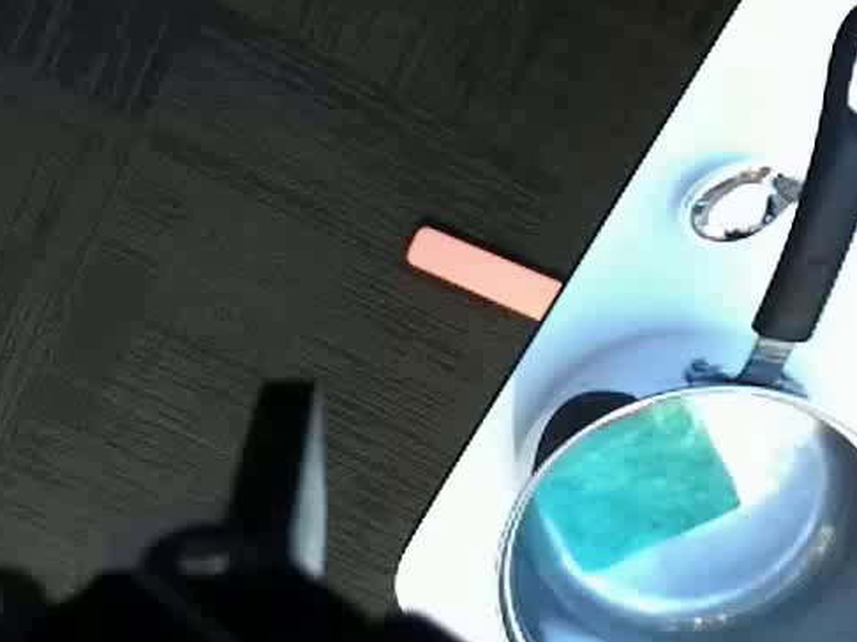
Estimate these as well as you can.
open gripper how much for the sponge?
3.4 inches
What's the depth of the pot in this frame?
23.0 inches
